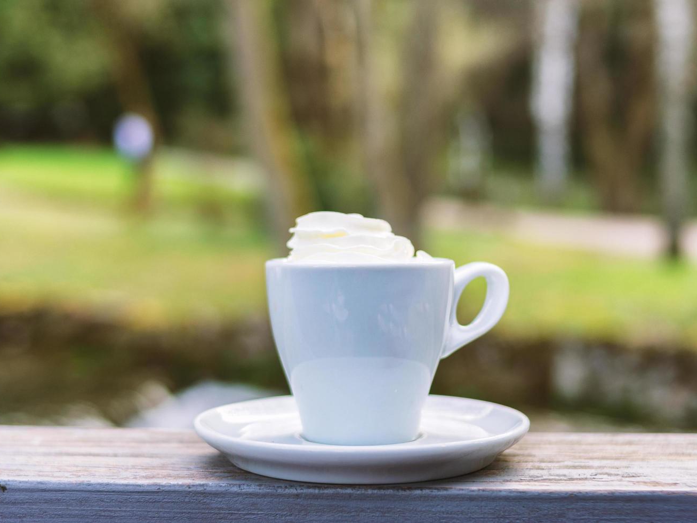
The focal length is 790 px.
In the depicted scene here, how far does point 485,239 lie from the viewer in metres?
7.10

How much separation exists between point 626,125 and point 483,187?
5.42 feet

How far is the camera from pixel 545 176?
8.39m

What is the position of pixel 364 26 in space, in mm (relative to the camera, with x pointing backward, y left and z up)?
(-4105, -83, 1215)

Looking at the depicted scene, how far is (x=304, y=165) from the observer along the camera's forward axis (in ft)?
17.2

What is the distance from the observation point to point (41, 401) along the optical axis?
4.28 meters

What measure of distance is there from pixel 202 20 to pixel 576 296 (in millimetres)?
4327

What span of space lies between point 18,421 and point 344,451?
4009mm

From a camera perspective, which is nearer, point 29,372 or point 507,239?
point 29,372

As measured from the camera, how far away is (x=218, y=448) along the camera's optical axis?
0.52 meters

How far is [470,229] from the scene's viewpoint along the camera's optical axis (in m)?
7.49

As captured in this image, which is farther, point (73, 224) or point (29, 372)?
point (73, 224)

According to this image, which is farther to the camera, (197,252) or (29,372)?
(197,252)

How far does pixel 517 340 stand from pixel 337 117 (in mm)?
2170

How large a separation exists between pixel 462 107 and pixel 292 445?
880 centimetres

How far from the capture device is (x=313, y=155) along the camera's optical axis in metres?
5.34

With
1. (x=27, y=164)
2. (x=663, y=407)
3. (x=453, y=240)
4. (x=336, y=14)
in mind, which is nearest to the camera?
(x=663, y=407)

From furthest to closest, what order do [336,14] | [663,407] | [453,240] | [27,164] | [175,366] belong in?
[27,164] → [453,240] → [336,14] → [175,366] → [663,407]

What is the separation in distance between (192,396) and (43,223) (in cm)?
365

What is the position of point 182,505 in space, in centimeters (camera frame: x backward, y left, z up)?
(-46, 10, -14)

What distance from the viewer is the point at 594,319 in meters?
5.14

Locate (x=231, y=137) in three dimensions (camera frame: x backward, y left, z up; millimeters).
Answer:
(-8393, 1237, 1308)
